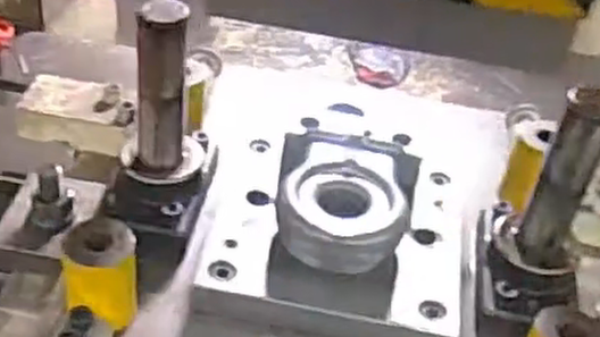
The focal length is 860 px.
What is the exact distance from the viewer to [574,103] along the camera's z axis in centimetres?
60.2

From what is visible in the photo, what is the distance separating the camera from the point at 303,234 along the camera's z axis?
0.65 m

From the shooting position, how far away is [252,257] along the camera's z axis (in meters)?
0.65

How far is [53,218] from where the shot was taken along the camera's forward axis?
0.73 m

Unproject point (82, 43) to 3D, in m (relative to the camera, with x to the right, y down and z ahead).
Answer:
(-0.268, -0.152, 1.061)

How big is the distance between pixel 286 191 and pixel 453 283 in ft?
0.48

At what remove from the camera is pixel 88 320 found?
0.59 metres

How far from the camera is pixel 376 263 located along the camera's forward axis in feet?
2.15

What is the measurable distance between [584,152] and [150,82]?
32.1 centimetres

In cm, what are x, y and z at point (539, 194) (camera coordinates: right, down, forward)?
(18.0, 2.0, 65.1)

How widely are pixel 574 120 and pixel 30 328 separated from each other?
422mm

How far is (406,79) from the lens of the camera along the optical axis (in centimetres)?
165.1

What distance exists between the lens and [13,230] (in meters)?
0.73

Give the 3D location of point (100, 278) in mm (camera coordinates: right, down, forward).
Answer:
(-139, 77, 587)

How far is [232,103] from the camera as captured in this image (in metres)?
1.00

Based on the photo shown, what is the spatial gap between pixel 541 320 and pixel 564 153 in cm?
12.4
